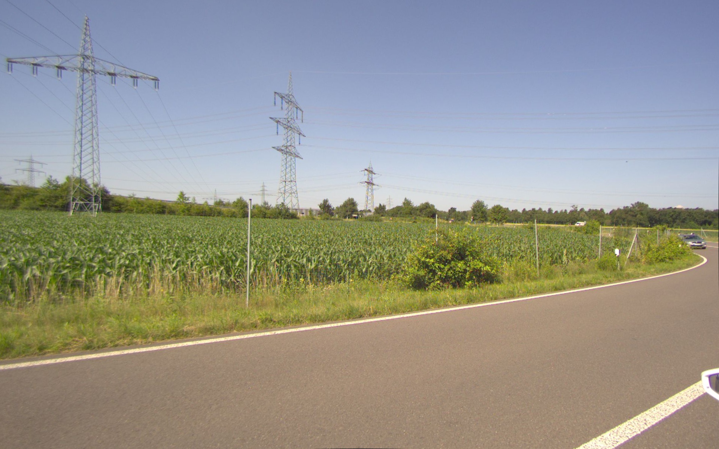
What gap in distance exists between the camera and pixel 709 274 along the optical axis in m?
13.8

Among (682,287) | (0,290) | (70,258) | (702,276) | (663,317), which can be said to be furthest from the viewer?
(702,276)

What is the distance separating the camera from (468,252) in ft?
34.6

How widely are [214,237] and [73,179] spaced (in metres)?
78.1

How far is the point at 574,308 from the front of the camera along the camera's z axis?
7.26 metres

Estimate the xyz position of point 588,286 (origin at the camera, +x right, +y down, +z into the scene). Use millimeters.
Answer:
(6405, 1604, 10451)

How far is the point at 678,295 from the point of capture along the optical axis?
29.6ft

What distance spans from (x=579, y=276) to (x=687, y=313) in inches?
196

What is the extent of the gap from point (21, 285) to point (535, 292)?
11.4 metres

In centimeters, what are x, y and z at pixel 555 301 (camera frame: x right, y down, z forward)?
(420, 155, 802)

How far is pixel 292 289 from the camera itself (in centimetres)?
769

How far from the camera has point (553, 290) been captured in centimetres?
963

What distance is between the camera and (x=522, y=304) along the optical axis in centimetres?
763

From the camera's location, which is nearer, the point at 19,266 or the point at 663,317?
the point at 663,317

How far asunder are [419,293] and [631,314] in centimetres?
396

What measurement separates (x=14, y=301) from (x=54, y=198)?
91.4m

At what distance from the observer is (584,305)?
7.41 m

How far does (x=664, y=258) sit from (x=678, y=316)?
17.7 metres

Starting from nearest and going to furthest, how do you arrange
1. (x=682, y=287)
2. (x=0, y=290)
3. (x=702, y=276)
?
(x=0, y=290) < (x=682, y=287) < (x=702, y=276)

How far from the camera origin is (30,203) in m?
74.5

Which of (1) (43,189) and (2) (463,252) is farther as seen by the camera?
(1) (43,189)

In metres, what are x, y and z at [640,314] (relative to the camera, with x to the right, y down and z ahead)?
(5.17, 1.56, 6.86)

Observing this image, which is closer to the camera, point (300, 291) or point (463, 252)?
point (300, 291)
